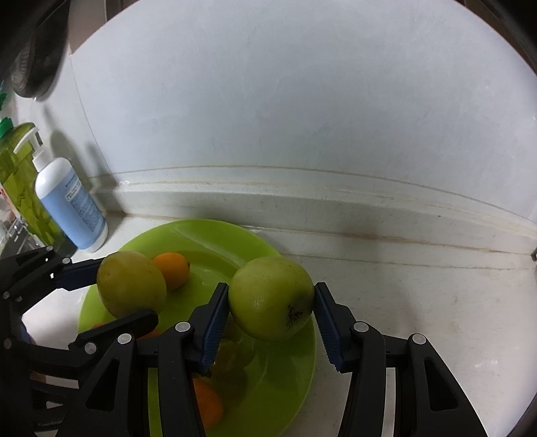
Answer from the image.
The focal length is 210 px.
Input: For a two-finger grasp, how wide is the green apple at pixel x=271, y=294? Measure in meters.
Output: 0.045 m.
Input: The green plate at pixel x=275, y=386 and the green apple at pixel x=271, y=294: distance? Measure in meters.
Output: 0.069 m.
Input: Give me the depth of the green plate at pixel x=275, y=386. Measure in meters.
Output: 0.105 m.
